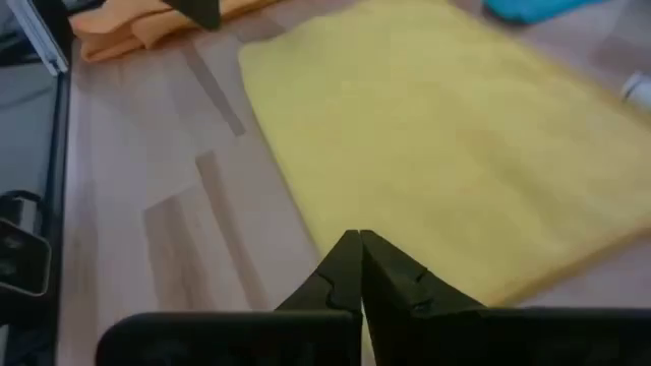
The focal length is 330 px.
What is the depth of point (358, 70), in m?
0.27
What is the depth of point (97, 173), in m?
0.26
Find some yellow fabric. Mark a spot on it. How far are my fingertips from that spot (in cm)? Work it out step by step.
Where the fingertips would meet: pixel (359, 241), depth ≈ 10.9 cm
Yellow fabric: pixel (451, 146), depth ≈ 20.3 cm
Ahead = object depth - fingertip depth = 20.3 - 10.9 = 9.4 cm
Right of the fingertips ≈ 6.6 cm
Down from the fingertips ≈ -4.2 cm
Straight-line distance = sqrt(ahead^2 + right^2 + down^2) = sqrt(9.4^2 + 6.6^2 + (-4.2)^2) = 12.2 cm
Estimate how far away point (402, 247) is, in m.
0.17
